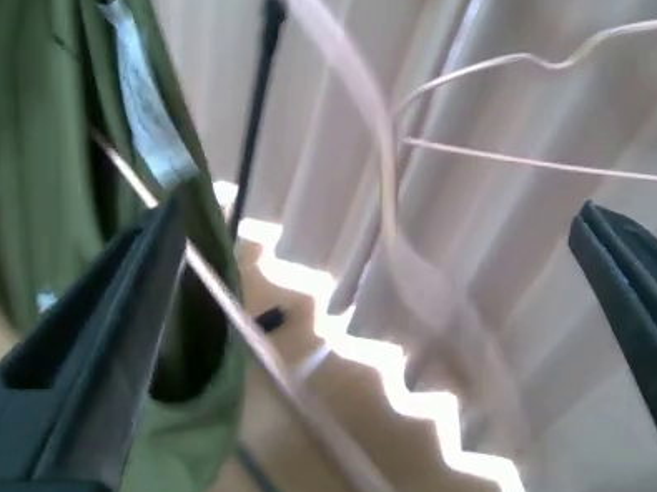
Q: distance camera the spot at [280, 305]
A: 129 cm.
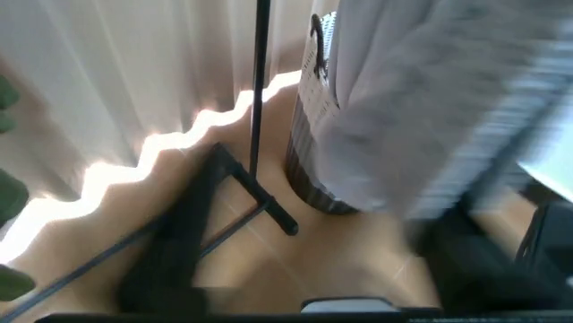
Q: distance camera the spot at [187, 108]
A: 87 cm.
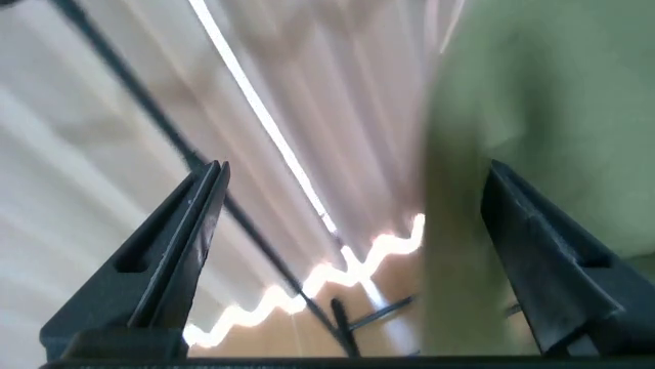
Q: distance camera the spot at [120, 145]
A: 76 cm.
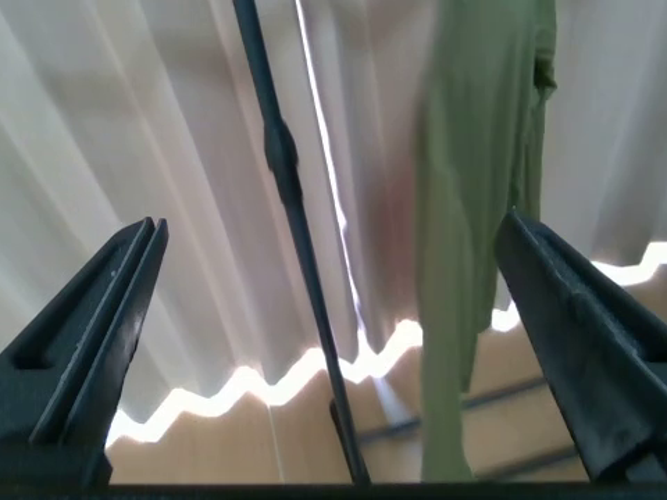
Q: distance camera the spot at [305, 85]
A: 74 cm.
